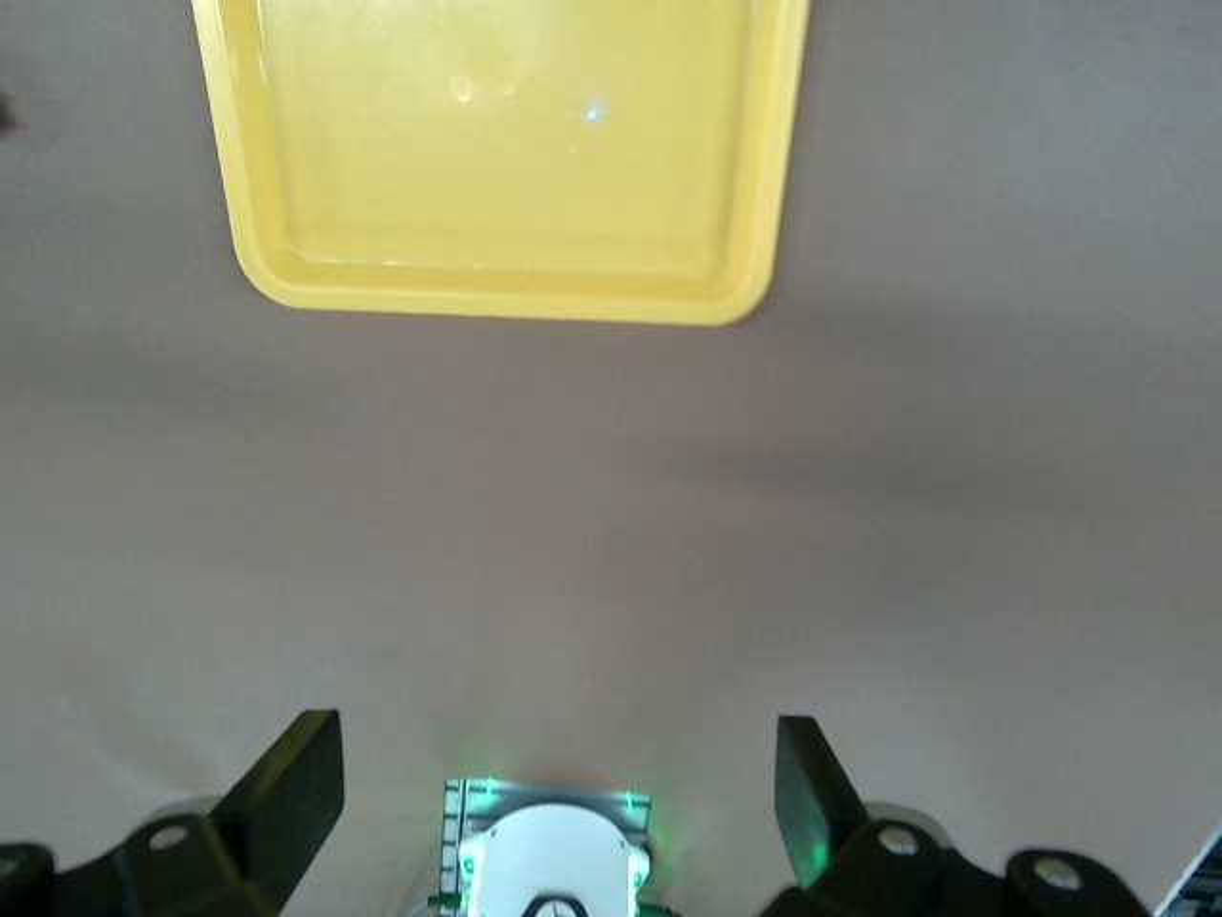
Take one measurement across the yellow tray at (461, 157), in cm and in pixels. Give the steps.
True span ≈ 33.4 cm
Edge pixels: (220, 162), (785, 162)
Span in pixels = 785 − 220 = 565 px
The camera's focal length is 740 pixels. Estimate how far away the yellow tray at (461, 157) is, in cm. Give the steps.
Distance from the camera = focal length × true span ÷ span in pixels = 740 × 33.4 ÷ 565 = 43.7 cm
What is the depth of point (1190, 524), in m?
0.580
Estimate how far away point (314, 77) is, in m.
0.437
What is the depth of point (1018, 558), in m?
0.592
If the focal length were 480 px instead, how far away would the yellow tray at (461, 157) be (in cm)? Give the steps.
Distance from the camera = focal length × true span ÷ span in pixels = 480 × 33.4 ÷ 565 = 28.4 cm
